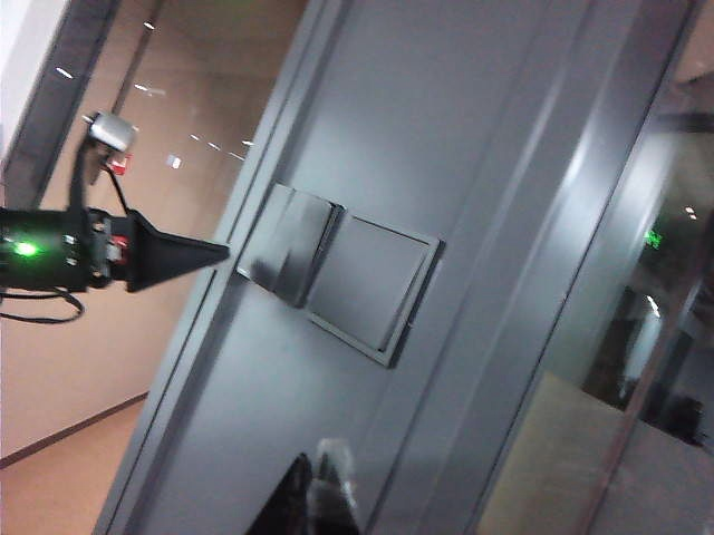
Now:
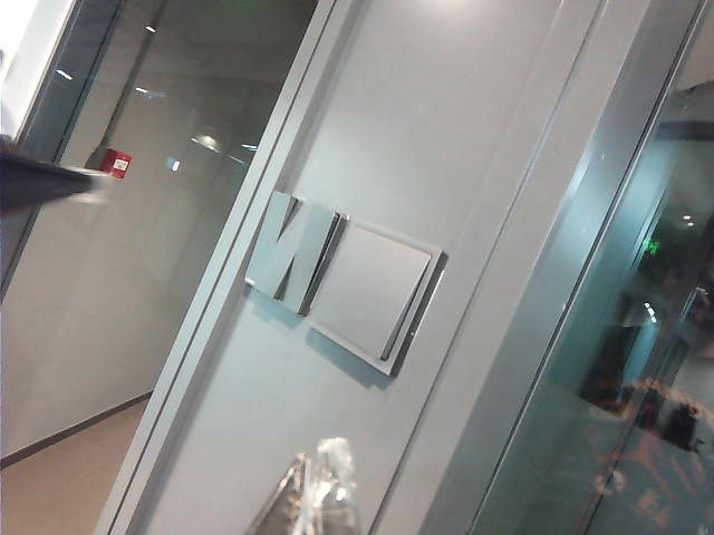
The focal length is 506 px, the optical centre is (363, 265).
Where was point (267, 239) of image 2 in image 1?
[263, 231]
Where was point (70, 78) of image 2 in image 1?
[69, 76]
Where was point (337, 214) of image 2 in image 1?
[333, 205]
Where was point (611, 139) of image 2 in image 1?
[610, 126]
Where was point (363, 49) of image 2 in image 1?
[359, 39]
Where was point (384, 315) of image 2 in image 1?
[381, 307]
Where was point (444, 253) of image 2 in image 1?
[442, 242]
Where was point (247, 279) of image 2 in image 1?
[243, 271]
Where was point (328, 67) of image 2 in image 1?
[325, 58]
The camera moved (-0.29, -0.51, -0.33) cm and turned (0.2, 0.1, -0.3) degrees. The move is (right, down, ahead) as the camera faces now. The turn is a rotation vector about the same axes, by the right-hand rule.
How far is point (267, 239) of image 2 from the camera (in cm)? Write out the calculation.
Same point in image 1: (263, 231)
Lens distortion: small
With the camera's turn undone = (263, 231) rotated by (-0.2, -0.1, 0.3) degrees = (262, 232)
Disparity in y = 232 - 239 = -7 px, too small to triangulate
Estimated depth ~ 44.8 cm
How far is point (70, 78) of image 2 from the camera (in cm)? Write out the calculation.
Same point in image 1: (69, 76)
Lens distortion: small
With the camera's turn undone = (69, 76) rotated by (-0.2, -0.1, 0.3) degrees = (69, 76)
Disparity in y = 76 - 78 = -2 px, too small to triangulate
Estimated depth ~ 122.1 cm
